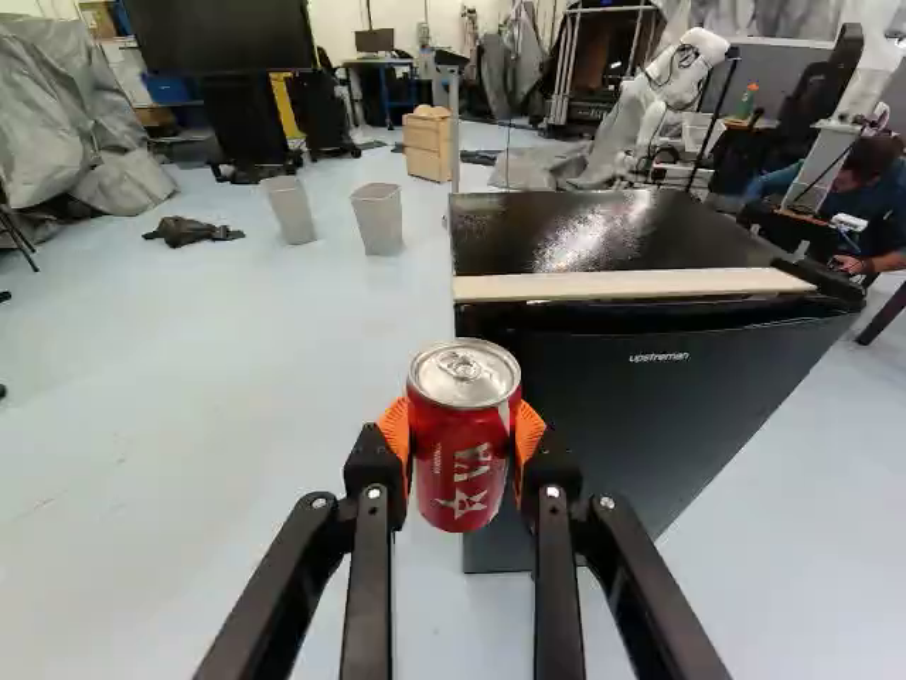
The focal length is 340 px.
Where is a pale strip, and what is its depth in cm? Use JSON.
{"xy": [629, 284], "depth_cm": 40.2}
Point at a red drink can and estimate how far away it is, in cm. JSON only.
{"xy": [462, 444], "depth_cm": 17.8}
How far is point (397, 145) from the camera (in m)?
4.921
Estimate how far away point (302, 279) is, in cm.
201.9
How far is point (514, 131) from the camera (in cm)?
554.1
